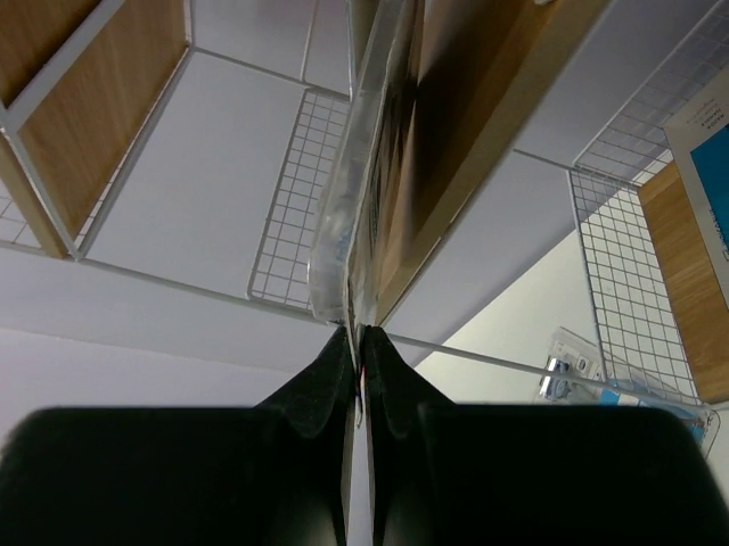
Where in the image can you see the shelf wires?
[285,206]

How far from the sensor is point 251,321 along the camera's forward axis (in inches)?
31.25

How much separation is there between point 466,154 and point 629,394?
11.51 inches

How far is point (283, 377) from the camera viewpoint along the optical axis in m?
1.000

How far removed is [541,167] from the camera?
0.422 metres

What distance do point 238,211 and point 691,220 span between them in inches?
17.27

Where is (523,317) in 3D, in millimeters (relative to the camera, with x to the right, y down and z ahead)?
(198, 57, 550)

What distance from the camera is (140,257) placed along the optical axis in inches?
25.19

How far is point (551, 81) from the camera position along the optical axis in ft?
0.372

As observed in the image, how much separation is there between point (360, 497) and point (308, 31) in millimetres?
875

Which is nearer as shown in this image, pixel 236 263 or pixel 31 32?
pixel 31 32

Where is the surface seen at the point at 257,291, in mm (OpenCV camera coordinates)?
(-59, 12, 254)

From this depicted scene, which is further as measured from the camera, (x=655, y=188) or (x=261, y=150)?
(x=261, y=150)

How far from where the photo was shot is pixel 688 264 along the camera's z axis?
0.325 m

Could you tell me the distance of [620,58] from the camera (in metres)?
0.314

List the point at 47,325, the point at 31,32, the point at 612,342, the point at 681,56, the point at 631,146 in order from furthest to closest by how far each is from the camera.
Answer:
1. the point at 47,325
2. the point at 612,342
3. the point at 631,146
4. the point at 681,56
5. the point at 31,32

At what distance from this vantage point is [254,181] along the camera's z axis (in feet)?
1.572

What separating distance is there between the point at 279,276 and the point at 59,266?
0.349 metres

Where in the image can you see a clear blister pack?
(362,217)
